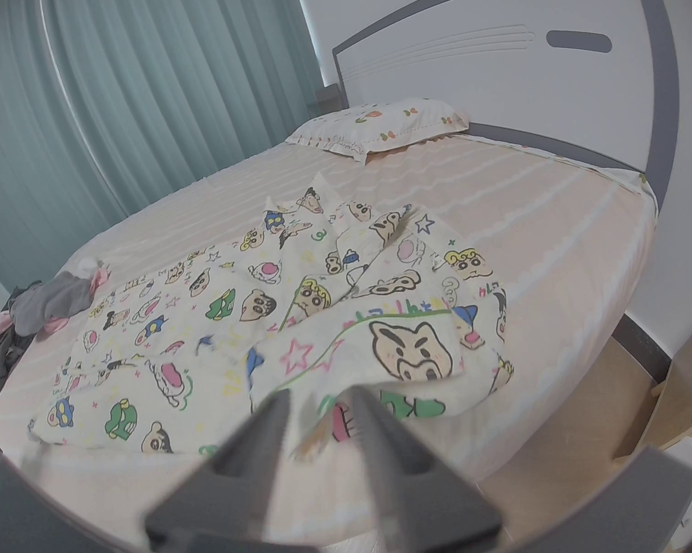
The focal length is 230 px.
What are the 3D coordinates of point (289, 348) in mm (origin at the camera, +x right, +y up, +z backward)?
(-34, -44, -137)

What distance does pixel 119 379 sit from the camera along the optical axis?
170 mm

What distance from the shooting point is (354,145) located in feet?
1.814

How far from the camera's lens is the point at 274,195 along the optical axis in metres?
0.517

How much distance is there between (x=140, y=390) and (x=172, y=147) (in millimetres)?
1616

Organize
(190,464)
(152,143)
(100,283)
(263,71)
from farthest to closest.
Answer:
1. (263,71)
2. (152,143)
3. (100,283)
4. (190,464)

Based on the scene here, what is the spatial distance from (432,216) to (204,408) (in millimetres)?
299

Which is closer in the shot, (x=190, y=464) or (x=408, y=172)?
(x=190, y=464)

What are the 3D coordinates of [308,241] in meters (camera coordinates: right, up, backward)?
(-0.049, 0.047, -0.308)

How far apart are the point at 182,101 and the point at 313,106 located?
885 mm

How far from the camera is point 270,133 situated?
141.3 cm

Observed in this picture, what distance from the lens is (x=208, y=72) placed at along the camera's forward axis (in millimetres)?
987

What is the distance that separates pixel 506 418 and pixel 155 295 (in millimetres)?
466

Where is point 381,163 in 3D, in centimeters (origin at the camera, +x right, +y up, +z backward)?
(8.8, 26.3, -52.1)

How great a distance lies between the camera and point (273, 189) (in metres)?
0.559

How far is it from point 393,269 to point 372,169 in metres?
0.339

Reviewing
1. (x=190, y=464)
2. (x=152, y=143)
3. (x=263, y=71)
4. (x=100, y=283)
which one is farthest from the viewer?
(x=263, y=71)

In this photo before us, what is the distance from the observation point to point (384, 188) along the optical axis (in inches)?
16.17

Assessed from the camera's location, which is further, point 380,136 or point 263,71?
point 263,71

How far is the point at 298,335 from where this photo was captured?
0.141 m

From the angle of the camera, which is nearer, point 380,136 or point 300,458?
point 300,458

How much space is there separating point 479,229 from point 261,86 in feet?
5.480

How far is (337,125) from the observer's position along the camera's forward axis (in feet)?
2.177
